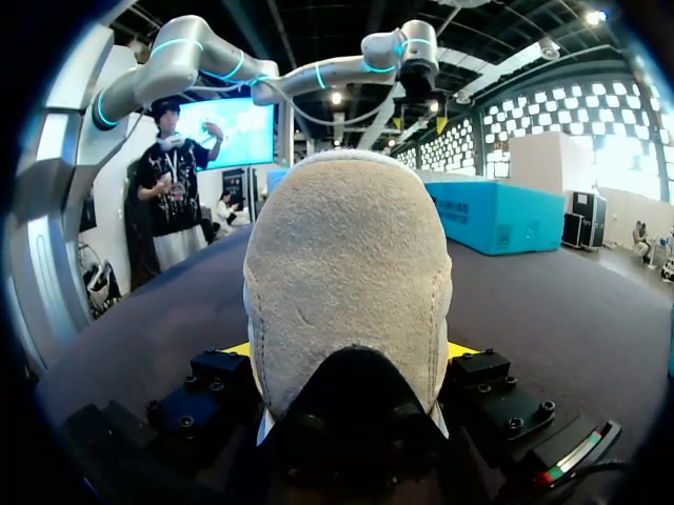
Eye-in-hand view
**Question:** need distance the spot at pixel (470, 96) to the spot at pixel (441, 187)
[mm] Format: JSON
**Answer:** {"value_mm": 6766}

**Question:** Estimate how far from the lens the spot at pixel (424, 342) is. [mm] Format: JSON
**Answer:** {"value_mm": 68}

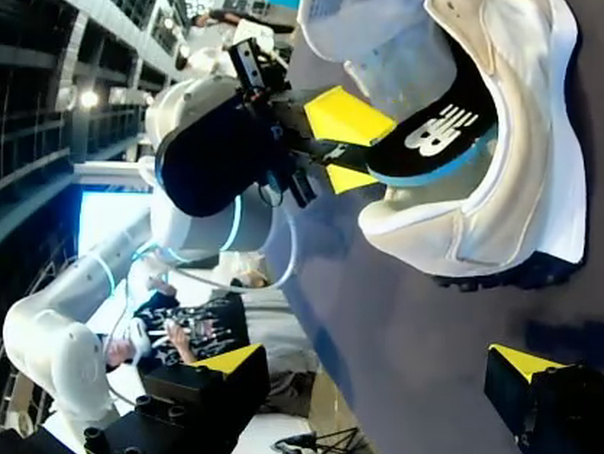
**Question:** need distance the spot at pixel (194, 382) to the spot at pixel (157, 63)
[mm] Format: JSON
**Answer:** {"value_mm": 7390}

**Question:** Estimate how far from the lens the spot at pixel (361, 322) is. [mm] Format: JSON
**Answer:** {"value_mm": 357}

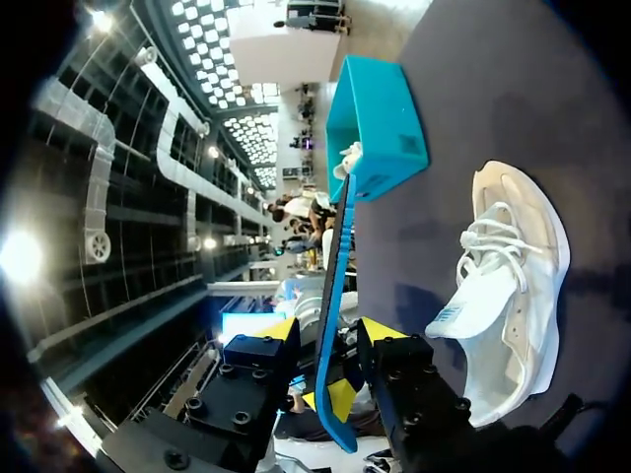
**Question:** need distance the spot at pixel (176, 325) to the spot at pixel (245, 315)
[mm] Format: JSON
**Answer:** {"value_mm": 4998}

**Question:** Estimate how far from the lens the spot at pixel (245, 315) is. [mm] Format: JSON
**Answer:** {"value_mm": 1799}

